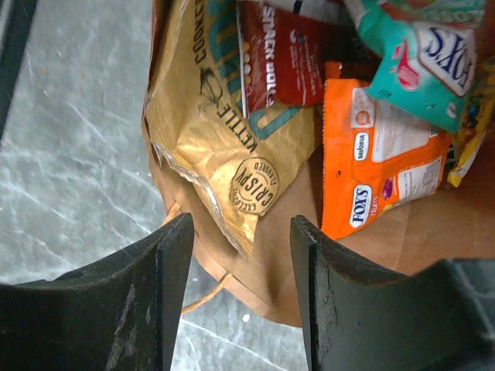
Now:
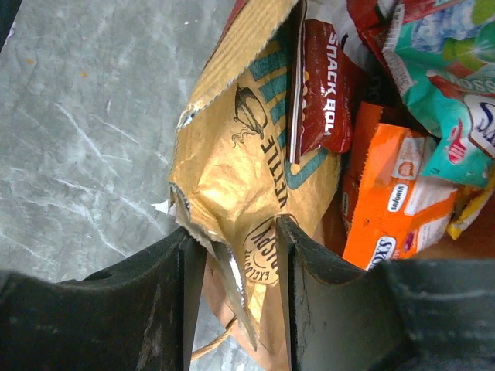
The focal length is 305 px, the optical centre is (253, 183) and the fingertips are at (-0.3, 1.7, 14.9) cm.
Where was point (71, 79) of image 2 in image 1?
[73, 80]
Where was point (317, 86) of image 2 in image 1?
[257, 55]
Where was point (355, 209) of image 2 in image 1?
[324, 162]
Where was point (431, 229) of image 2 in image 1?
[413, 176]
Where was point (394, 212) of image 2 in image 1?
[362, 161]
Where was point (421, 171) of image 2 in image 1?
[377, 117]
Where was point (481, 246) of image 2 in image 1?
[478, 192]
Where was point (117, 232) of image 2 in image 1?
[123, 197]
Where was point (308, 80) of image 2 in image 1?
[249, 51]
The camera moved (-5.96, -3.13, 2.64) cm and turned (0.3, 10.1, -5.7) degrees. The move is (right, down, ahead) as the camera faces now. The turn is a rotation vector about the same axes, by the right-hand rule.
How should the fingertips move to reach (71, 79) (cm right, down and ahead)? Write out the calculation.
Match in image 1: (73, 80)
Lens distortion: small
Without the rotation = (73, 80) rotated by (-0.3, -10.1, 5.7) degrees = (5, 46)
Parallax in x = 5 - 71 = -66 px
Pixels from centre = 5 - 253 = -248 px
Depth = (focal length * move right - pixels from centre * move ahead) / parallax = (305 * (-5.96) - (-248) * 2.64) / (-66) = (-1817.8 - (-654.72)) / (-66) = -1163.08 / (-66) = 17.6 cm
Right of the camera = (x - centre x) * depth / focal length = (71 - 253) * 17.6 / 305 = -10.5 cm
Down from the camera = (y - centre y) * depth / focal length = (79 - 183) * 17.6 / 305 = -6.0 cm
Offset = (right, down, depth) - fingertips = (-10.5, -6.0, 17.6) - (-0.3, 1.7, 14.9) = (-10.2, -7.7, 2.7) cm
Would closing now pinch that exact spot? no
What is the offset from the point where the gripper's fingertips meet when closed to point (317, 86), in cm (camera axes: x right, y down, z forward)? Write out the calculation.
Match in image 1: (257, 55)
Lens distortion: small
Without the rotation = (257, 55) rotated by (-0.3, -10.1, 5.7) degrees = (216, 54)
Parallax in x = 216 - 317 = -101 px
Pixels from centre = 216 - 253 = -37 px
Depth = (focal length * move right - pixels from centre * move ahead) / parallax = (305 * (-5.96) - (-37) * 2.64) / (-101) = (-1817.8 - (-97.68)) / (-101) = -1720.12 / (-101) = 17.0 cm
Right of the camera = (x - centre x) * depth / focal length = (317 - 253) * 17.0 / 305 = 3.6 cm
Down from the camera = (y - centre y) * depth / focal length = (86 - 183) * 17.0 / 305 = -5.4 cm
Offset = (right, down, depth) - fingertips = (3.6, -5.4, 17.0) - (-0.3, 1.7, 14.9) = (3.9, -7.1, 2.1) cm
Would closing now pinch that exact spot? no
